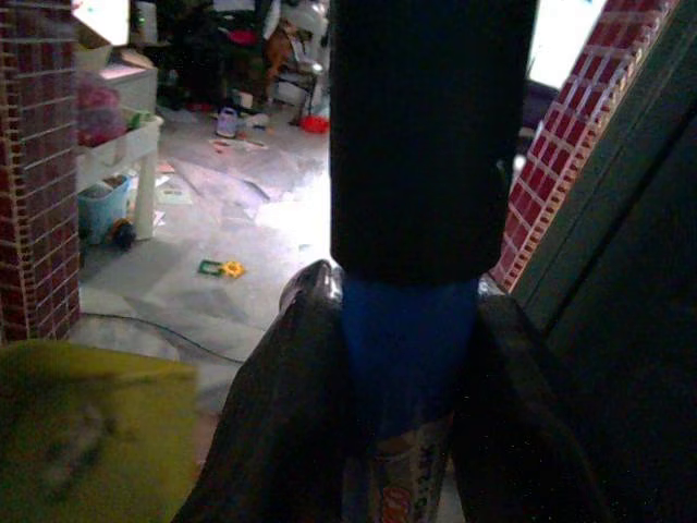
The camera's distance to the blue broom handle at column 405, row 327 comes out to 2.5 inches.
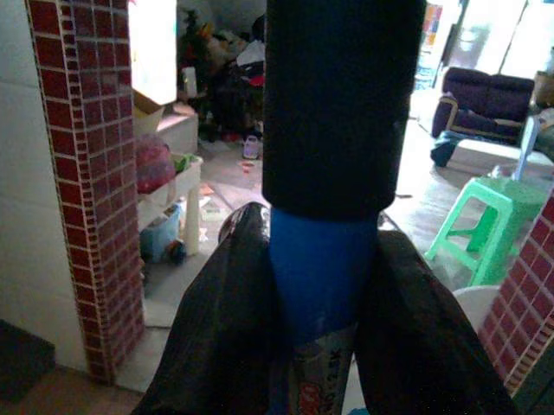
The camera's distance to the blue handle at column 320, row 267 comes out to 2.5 inches.
